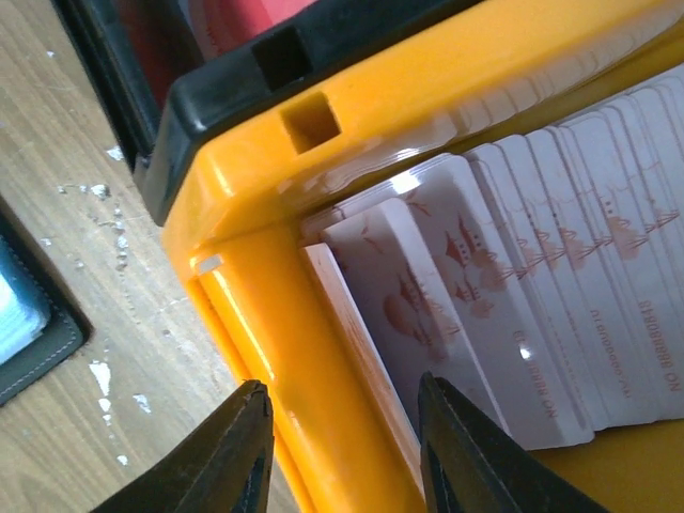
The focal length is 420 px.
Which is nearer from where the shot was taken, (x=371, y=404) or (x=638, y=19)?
(x=638, y=19)

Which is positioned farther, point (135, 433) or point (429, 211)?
point (135, 433)

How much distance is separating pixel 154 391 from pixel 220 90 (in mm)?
133

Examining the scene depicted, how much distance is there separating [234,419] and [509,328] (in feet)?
0.254

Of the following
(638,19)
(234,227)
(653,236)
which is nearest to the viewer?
(638,19)

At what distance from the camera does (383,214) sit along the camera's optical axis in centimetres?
11.5

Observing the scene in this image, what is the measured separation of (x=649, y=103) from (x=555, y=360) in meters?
0.071

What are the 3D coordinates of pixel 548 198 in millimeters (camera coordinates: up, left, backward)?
(16, -54, -110)

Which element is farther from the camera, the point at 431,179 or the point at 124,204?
the point at 124,204

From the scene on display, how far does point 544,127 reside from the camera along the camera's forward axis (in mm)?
110

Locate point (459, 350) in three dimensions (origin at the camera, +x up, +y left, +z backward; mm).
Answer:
(-26, -32, -117)

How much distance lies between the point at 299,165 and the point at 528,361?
90 mm

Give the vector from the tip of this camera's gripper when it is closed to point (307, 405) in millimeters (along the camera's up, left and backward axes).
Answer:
(-5, 10, -10)

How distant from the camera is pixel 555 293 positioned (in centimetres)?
11.2

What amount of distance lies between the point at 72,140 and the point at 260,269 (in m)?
0.096

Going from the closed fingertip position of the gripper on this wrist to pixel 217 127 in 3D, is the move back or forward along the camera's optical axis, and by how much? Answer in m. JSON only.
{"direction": "back", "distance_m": 0.034}

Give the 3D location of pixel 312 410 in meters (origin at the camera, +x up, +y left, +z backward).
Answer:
(-0.039, 0.008, -0.107)

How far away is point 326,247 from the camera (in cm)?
11.3

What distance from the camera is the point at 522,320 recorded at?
0.114 m

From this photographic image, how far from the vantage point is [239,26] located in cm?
13.1

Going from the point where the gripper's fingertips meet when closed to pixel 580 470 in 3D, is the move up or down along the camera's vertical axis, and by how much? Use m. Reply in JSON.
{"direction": "down", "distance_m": 0.024}

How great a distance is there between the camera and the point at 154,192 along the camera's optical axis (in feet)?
0.316

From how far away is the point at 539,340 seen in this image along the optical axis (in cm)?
11.4

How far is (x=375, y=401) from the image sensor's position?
0.120m

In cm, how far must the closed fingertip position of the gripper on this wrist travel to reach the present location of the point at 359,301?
3.2

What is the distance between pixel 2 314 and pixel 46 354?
21 mm

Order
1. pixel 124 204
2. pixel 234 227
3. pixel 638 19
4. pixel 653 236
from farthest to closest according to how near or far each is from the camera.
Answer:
1. pixel 124 204
2. pixel 653 236
3. pixel 234 227
4. pixel 638 19
